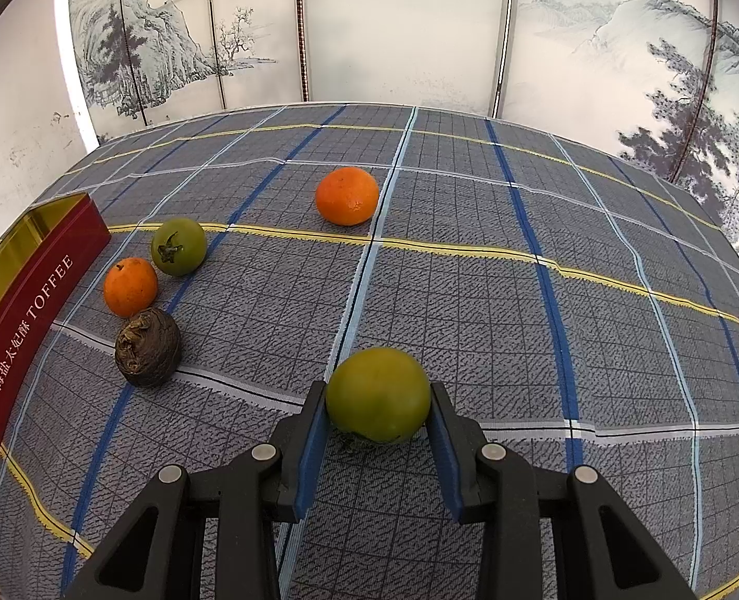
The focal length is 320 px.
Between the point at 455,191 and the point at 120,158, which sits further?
the point at 120,158

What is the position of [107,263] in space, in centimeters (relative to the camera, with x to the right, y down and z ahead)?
(-21.0, -3.1, 19.3)

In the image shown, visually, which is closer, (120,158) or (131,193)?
(131,193)

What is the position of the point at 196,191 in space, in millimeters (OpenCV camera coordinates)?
(-160, -102, 254)

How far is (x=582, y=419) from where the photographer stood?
114mm

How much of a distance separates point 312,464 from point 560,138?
1.675 ft

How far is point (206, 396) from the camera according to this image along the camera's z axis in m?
0.126

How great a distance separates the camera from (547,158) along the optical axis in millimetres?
309

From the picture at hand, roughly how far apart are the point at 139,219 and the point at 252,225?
0.131 m

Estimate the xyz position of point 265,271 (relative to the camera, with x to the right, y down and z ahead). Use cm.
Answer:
(-6.0, -1.6, 17.7)

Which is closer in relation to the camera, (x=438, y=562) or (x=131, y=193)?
(x=438, y=562)

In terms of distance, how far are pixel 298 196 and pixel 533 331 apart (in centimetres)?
18.7

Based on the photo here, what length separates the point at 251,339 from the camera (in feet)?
0.482

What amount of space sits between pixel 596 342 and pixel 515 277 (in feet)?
0.200

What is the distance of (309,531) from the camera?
91 millimetres

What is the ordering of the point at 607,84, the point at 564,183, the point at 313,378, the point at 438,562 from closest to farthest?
the point at 438,562 < the point at 313,378 < the point at 564,183 < the point at 607,84

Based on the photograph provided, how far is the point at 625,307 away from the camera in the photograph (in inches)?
6.23

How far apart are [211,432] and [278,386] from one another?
1.43 inches

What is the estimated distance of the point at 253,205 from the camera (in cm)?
22.6

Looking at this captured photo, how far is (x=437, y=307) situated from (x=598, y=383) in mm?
93

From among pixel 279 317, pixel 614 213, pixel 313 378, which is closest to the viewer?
pixel 313 378

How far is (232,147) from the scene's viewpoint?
12.72 inches

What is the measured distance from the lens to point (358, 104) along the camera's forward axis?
42.0 centimetres
